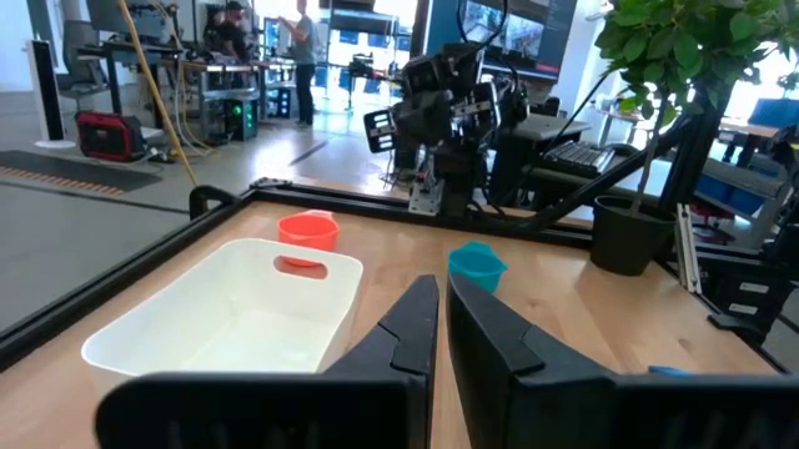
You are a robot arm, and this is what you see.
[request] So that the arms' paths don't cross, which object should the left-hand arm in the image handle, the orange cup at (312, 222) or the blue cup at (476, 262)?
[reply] The orange cup.
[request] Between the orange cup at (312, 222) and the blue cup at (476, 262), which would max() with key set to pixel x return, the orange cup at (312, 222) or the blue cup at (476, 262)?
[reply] The blue cup.
